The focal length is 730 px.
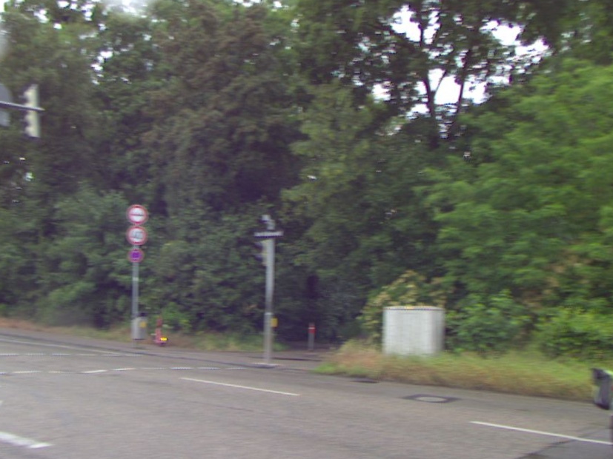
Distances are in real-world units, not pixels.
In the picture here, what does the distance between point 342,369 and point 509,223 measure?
7.20 m

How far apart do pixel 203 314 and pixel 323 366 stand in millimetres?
11751

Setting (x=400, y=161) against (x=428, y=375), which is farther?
(x=400, y=161)

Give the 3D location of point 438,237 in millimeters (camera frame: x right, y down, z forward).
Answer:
(3868, 268, 23152)

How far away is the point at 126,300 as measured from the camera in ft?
94.1

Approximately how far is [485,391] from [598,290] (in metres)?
6.45

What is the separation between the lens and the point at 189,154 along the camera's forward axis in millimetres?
30822

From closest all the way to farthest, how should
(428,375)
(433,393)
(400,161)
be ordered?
(433,393) → (428,375) → (400,161)

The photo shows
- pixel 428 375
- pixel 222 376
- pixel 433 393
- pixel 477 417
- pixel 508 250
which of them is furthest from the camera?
pixel 508 250

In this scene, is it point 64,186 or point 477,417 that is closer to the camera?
point 477,417

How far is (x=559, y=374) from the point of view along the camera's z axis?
1339 centimetres

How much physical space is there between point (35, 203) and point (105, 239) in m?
7.85

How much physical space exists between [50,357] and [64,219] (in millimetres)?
17703

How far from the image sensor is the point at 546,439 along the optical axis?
8.32 meters

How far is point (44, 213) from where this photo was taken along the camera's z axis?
3454 centimetres

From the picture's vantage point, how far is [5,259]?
107 feet

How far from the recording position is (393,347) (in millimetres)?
15954

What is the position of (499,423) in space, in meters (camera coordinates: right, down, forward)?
(2.31, 2.28, 9.23)

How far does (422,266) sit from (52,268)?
708 inches

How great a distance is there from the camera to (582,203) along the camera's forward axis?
20.1 metres

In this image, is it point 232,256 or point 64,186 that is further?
point 64,186

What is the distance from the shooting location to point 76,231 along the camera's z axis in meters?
30.1

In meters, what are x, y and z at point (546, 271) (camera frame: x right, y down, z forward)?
(5.75, 1.04, 19.16)
